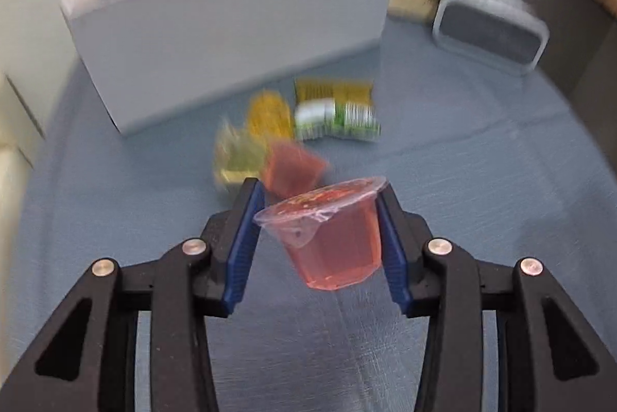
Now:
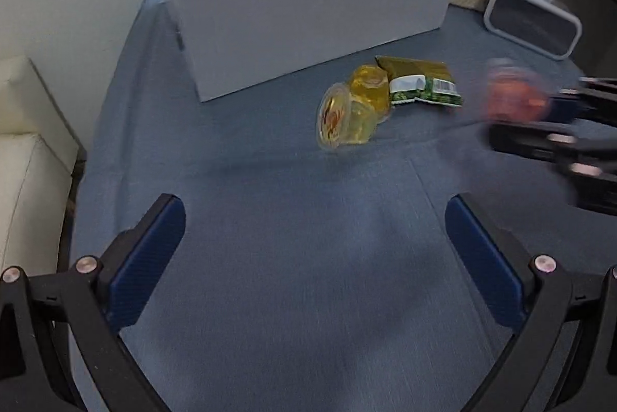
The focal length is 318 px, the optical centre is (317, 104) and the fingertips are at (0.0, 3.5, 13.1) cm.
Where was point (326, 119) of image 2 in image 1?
[217, 155]
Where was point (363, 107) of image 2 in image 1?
[257, 142]
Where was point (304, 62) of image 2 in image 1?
[221, 87]
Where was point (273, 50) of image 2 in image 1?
[178, 81]
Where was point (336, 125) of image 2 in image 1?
[218, 164]
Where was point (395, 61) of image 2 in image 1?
[313, 84]
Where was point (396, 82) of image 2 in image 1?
[301, 109]
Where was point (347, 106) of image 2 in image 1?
[234, 144]
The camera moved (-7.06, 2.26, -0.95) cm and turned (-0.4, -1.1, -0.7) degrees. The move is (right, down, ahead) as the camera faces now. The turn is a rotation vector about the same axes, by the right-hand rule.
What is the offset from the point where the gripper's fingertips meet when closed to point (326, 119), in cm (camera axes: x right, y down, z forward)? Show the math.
Same point in image 1: (217, 155)
Lens distortion: small
Without the rotation = (217, 155) rotated by (0.4, 1.1, 0.7) degrees = (223, 151)
Shift in x = 223 − 326 = -103 px
Pixels from centre = 223 − 317 = -94 px
Depth = (focal length × move right − pixels from centre × move ahead) ÷ shift = (318 × (-7.06) − (-94) × (-0.95)) ÷ (-103) = (-2245.08 − 89.3) ÷ (-103) = -2334.38 ÷ (-103) = 22.7 cm
Right of the camera = (x − centre x) × depth ÷ focal length = (326 − 317) × 22.7 ÷ 318 = 0.6 cm
Down from the camera = (y − centre y) × depth ÷ focal length = (119 − 104) × 22.7 ÷ 318 = 1.1 cm
Offset = (right, down, depth) − fingertips = (0.6, 1.1, 22.7) − (0.0, 3.5, 13.1) = (0.6, -2.4, 9.6) cm
Between the fingers? no
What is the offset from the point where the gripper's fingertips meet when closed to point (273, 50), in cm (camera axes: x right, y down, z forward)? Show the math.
Same point in image 1: (178, 81)
Lens distortion: too large to triangulate
Depth ≈ 25.0 cm
Right of the camera = (x − centre x) × depth ÷ focal length = (273 − 317) × 25.0 ÷ 318 = -3.5 cm
Down from the camera = (y − centre y) × depth ÷ focal length = (50 − 104) × 25.0 ÷ 318 = -4.2 cm
Offset = (right, down, depth) − fingertips = (-3.5, -4.2, 25.0) − (0.0, 3.5, 13.1) = (-3.5, -7.7, 11.9) cm
Between the fingers? no
